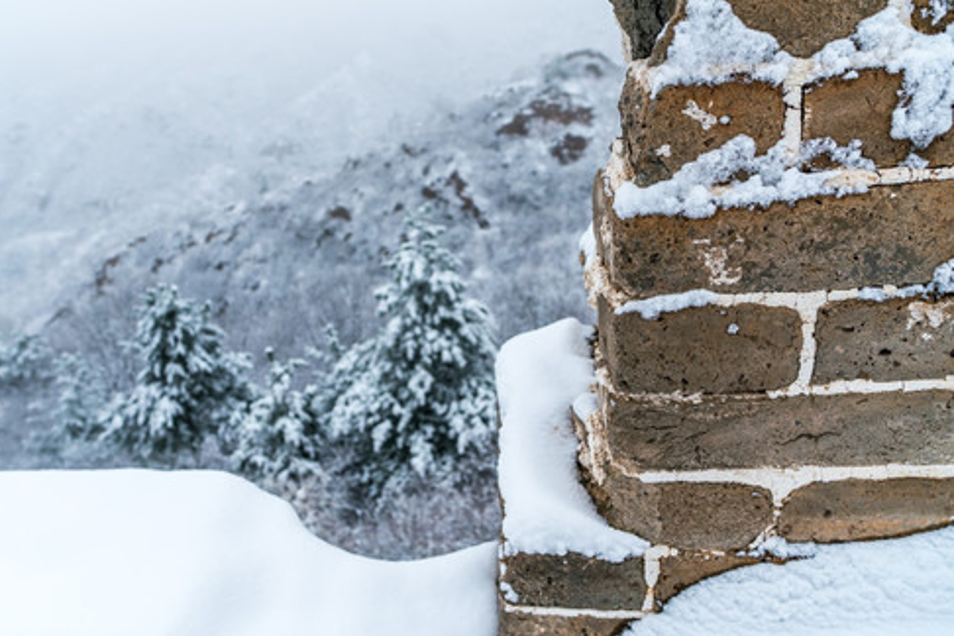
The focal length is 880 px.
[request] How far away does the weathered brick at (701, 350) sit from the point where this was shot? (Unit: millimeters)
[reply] 835mm
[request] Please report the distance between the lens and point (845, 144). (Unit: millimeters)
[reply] 773mm
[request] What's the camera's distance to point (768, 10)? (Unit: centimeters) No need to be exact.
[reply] 75cm
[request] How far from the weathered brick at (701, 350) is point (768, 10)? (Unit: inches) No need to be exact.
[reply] 12in
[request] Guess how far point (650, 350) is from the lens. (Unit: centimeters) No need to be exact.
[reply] 84cm
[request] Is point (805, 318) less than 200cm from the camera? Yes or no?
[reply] yes
